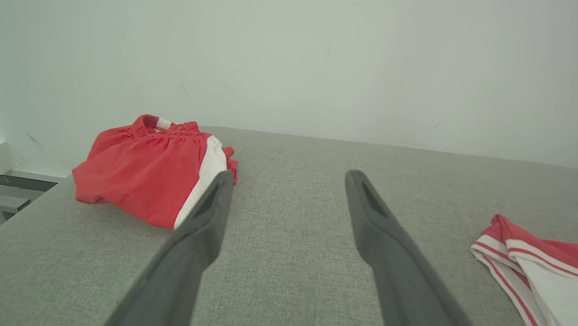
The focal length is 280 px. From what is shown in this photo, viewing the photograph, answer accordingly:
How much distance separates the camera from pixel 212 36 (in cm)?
60.3

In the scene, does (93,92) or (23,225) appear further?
(93,92)

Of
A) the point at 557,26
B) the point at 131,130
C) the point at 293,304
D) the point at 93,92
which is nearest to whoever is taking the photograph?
the point at 293,304

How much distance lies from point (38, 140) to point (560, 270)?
1.086 meters

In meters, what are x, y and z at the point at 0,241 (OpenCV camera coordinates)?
(-0.281, 0.076, 0.256)

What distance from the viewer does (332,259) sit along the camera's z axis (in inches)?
9.66

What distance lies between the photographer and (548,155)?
636mm

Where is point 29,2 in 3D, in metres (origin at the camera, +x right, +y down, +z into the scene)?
(-0.587, -0.365, 0.609)

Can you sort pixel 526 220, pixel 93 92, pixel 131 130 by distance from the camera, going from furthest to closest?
pixel 93 92 → pixel 131 130 → pixel 526 220

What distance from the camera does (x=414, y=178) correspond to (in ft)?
1.222

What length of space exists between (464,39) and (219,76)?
51.6 centimetres

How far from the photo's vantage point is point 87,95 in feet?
2.255

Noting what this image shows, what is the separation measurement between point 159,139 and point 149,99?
42.1 cm

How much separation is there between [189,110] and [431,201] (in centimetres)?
56.3

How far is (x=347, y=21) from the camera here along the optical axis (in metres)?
0.567

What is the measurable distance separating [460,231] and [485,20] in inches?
18.94

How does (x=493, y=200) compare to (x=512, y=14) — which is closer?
(x=493, y=200)

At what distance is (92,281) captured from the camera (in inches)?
8.66

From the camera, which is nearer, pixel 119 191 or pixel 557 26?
pixel 119 191

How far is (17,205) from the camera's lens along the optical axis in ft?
2.303

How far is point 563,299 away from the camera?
21.0 cm

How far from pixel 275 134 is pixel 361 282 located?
31.9 centimetres

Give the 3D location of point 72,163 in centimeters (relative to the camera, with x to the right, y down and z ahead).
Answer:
(-61.5, 0.1, 77.8)
